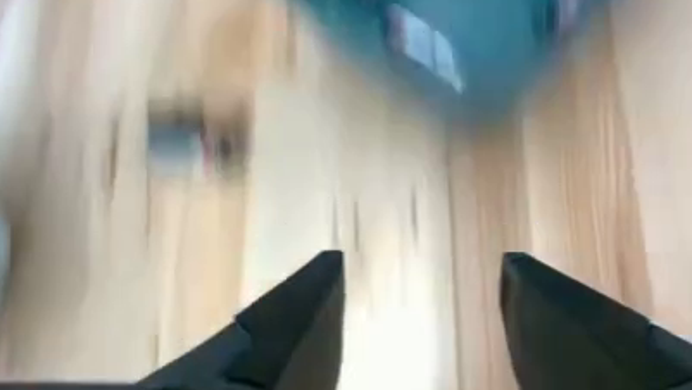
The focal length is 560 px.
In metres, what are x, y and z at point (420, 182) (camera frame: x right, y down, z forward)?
(0.034, -0.006, 0.250)

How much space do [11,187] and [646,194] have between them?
318 millimetres

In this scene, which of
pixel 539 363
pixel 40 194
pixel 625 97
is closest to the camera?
pixel 539 363

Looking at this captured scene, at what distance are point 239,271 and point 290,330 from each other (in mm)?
194

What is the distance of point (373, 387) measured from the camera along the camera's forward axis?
0.23 m

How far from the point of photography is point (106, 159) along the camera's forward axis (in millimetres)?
301

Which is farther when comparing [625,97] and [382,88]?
[382,88]

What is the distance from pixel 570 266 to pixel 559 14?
0.377 feet

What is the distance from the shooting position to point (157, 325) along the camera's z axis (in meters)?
0.26

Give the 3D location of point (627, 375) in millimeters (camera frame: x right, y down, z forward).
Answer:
(31, 20, 60)

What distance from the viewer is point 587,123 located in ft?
0.78

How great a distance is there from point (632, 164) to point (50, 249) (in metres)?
0.28

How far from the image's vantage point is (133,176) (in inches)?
11.52

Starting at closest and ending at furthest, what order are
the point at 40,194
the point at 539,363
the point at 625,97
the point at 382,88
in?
1. the point at 539,363
2. the point at 625,97
3. the point at 382,88
4. the point at 40,194

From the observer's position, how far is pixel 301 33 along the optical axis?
0.29 m

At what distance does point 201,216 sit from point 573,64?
0.19m

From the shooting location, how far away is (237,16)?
307mm

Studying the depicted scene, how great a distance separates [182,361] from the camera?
6.7 cm

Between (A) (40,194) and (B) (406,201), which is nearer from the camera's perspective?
(B) (406,201)

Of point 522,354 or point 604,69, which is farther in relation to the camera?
point 604,69

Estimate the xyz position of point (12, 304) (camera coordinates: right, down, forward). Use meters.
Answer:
(-0.167, 0.055, 0.289)

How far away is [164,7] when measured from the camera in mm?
322

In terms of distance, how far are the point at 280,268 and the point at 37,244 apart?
136 millimetres
